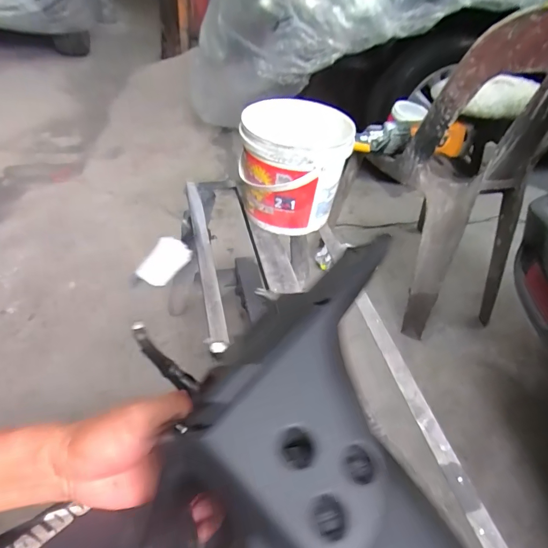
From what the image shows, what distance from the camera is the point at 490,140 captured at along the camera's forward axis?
941mm

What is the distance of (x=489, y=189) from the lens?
0.871m

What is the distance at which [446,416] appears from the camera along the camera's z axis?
885 mm

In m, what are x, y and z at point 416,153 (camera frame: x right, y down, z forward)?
(0.300, -0.254, 0.839)

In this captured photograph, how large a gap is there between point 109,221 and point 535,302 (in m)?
1.350

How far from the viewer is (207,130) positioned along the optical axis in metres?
1.857

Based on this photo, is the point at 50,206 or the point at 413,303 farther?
the point at 50,206

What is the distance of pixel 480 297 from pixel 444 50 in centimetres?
83.8

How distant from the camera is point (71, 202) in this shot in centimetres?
156.7

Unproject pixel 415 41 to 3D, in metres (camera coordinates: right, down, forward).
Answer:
(0.458, -0.753, 1.292)

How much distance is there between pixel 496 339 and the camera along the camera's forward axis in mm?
1066

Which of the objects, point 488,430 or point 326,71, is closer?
point 488,430

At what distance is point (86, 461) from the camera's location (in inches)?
10.65

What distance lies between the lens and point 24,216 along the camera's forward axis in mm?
1453

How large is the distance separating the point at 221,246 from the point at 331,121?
26.75 inches

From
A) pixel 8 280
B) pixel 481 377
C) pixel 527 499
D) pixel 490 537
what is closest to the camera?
pixel 490 537

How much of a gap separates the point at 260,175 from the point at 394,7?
2.940ft

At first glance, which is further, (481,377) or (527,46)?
(481,377)

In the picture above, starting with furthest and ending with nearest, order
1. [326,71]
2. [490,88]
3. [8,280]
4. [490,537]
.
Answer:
[326,71] → [8,280] → [490,88] → [490,537]

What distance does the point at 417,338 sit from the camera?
1.036m

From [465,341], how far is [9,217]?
1.559 meters

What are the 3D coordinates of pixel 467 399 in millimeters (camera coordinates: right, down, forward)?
(434, 281, 896)

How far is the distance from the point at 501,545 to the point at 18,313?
1.128 m
